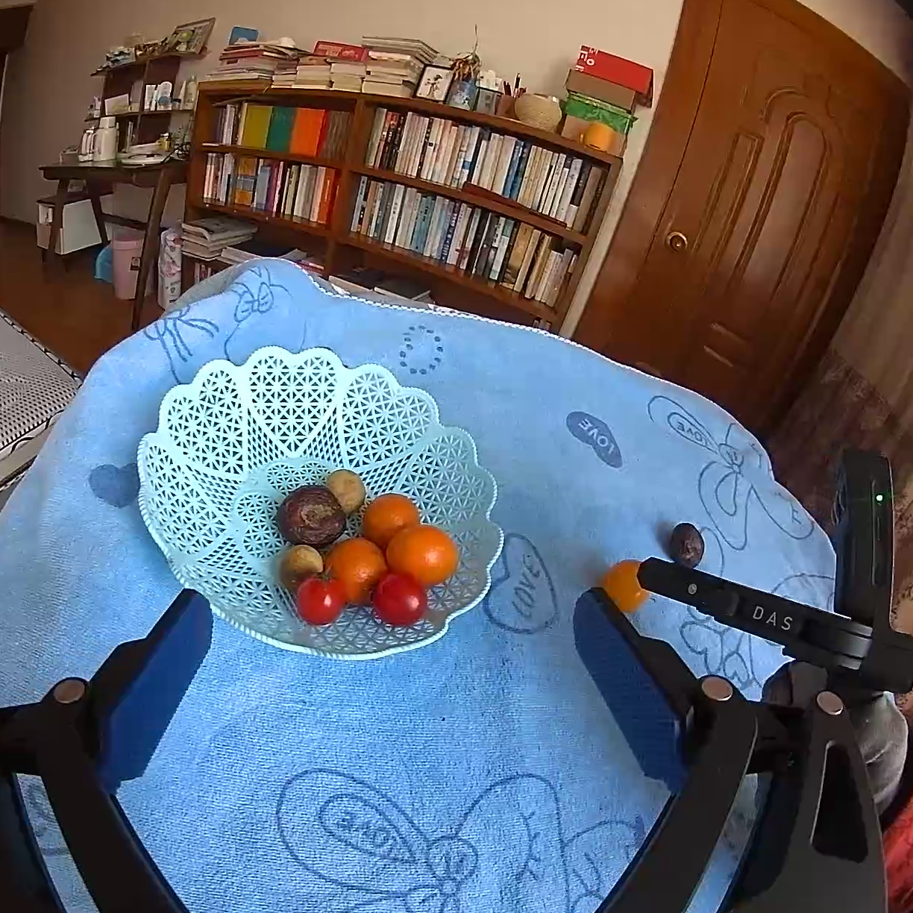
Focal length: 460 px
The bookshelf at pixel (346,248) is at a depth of 151.1 centimetres.
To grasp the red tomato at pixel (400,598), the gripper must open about 2.9 centimetres.
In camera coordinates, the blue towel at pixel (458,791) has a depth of 19.2 centimetres.
